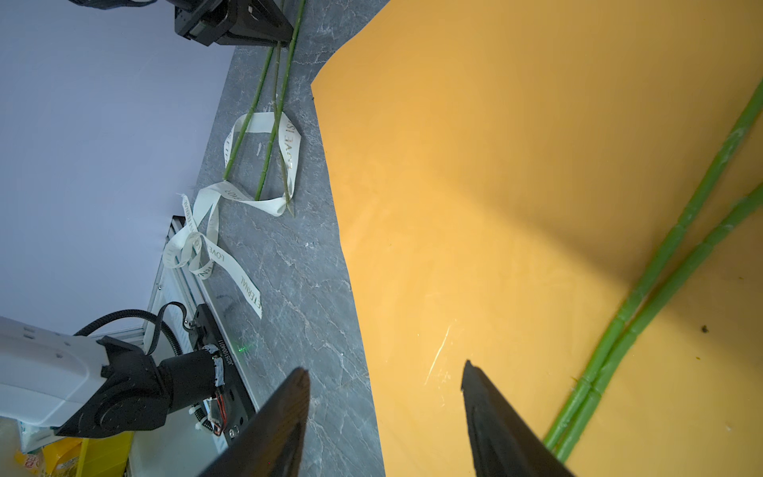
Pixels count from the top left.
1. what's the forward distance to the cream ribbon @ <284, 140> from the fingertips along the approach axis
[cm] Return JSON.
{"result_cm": 26.6}
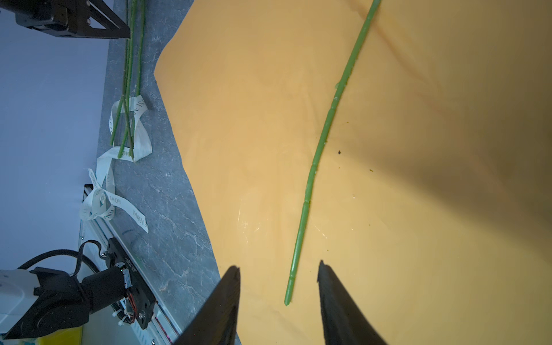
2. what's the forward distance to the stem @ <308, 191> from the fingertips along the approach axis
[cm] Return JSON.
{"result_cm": 9.4}
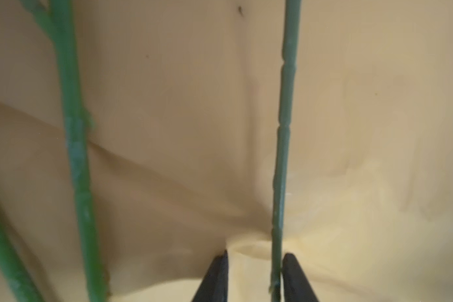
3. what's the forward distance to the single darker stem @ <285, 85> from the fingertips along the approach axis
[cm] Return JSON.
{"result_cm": 2.4}
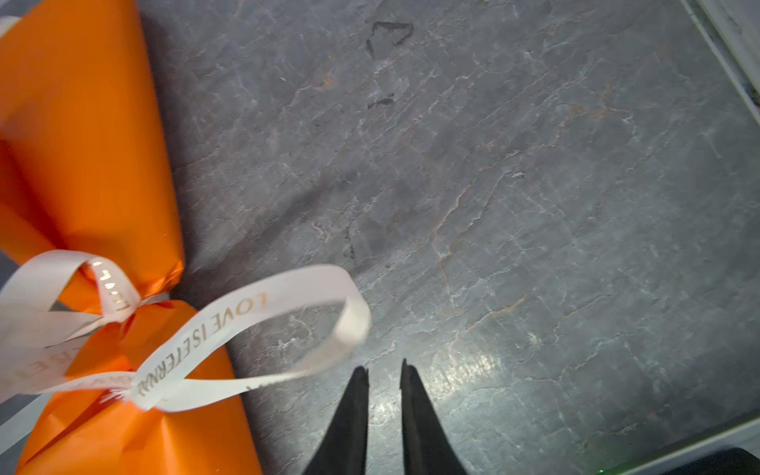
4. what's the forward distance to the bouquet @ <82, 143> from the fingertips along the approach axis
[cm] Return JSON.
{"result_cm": 16.4}
